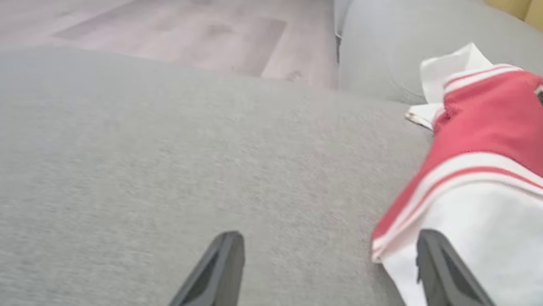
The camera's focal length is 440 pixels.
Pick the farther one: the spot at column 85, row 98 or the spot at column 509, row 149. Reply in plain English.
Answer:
the spot at column 85, row 98
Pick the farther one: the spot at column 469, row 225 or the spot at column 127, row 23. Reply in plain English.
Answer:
the spot at column 127, row 23
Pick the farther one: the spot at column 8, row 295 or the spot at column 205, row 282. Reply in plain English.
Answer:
the spot at column 8, row 295
